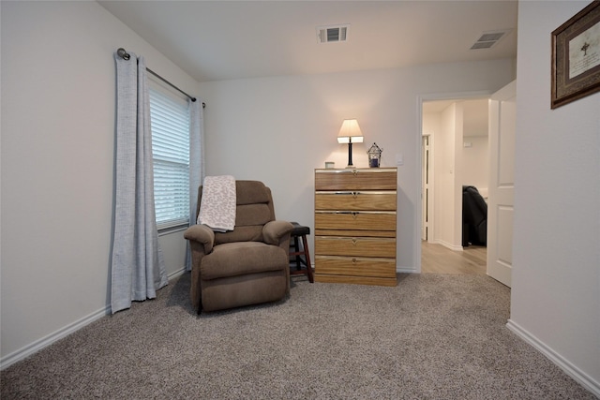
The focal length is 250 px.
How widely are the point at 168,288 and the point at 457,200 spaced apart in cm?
411

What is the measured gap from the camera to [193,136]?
9.54ft

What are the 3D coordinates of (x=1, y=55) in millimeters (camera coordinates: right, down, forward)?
(-1532, -741, 1266)

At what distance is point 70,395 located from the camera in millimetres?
1091

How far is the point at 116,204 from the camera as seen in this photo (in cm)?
189

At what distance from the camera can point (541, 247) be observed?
140 centimetres

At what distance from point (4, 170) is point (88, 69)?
2.91ft

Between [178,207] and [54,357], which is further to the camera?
[178,207]

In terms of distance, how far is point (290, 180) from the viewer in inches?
118

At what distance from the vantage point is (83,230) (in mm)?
1694

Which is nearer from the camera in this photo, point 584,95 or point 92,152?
point 584,95

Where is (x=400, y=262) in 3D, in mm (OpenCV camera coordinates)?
(1144, 713, 2801)

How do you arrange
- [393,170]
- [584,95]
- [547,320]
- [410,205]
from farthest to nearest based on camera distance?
[410,205] > [393,170] > [547,320] > [584,95]

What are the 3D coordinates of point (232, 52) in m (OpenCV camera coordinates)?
(-0.67, -1.47, 2.46)

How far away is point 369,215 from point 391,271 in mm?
562

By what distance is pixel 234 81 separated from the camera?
307 centimetres

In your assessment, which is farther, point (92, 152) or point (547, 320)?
point (92, 152)

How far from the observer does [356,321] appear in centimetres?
171

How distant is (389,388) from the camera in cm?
112

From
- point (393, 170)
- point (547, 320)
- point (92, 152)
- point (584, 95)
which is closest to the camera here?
point (584, 95)

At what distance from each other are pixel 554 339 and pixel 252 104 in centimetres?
323

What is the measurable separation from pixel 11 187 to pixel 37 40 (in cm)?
86

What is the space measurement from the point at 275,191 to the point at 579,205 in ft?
8.13
